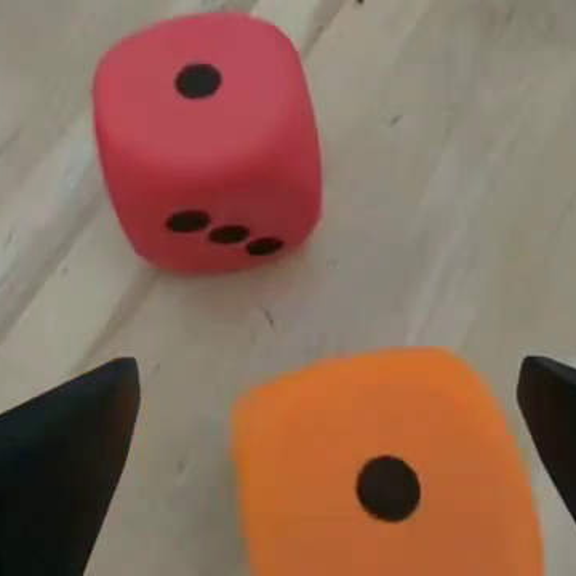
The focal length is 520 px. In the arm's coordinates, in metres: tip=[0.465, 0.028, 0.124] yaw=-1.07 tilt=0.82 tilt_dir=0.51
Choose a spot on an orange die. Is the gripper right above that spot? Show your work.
Orange die: at (380, 464)
Where the gripper would land: (318, 423)
Gap right in the image ~ 0.017 m
Gap up in the image ~ -0.011 m
Image right, in the arm's axes = (cos(yaw), sin(yaw)) = (cos(-1.07), sin(-1.07)) = (0.480, -0.877)
Image up, in the arm's axes = (-sin(yaw), cos(yaw)) = (0.877, 0.480)
Move = gap right * image right + gap up * image up = 0.017 * (0.480, -0.877) + (-0.011) * (0.877, 0.480) = (-0.001, -0.020) m
Goal = tip + move = (0.465, 0.028) + (-0.001, -0.020) = (0.464, 0.008) m
Length of the move = sqrt((-0.001)**2 + (-0.020)**2) = 0.02002 m
Lined up (within 0.02 m)? 0.02002 >= 0.02, so no
